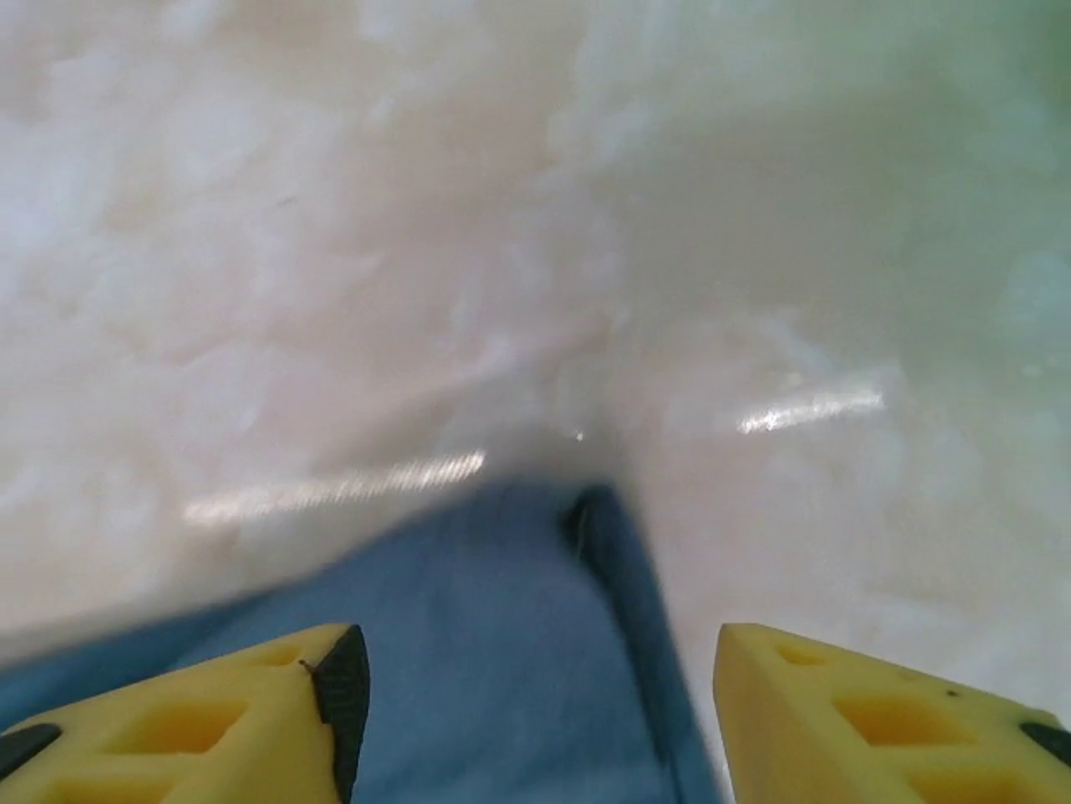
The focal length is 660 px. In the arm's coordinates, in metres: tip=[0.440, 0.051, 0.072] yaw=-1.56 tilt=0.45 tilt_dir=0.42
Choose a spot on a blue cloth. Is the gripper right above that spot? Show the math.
Blue cloth: pixel (507, 610)
Where the gripper would land: (585, 553)
Gap right in the picture: about -0.019 m
Gap up in the picture: about -0.015 m
Picture right, in the arm's axes = (cos(yaw), sin(yaw)) = (cos(-1.56), sin(-1.56)) = (0.011, -1.000)
Picture up, in the arm's axes = (-sin(yaw), cos(yaw)) = (1.000, 0.011)
Move = gap right * picture right + gap up * picture up = -0.019 * (0.011, -1.000) + (-0.015) * (1.000, 0.011) = (-0.015, 0.019) m
Target = tip + move = (0.440, 0.051) + (-0.015, 0.019) = (0.425, 0.070) m
Distance to move = sqrt((-0.015)^2 + 0.019^2) = 0.024 m
Lined up (within 0.02 m)? 0.024 >= 0.02, so no
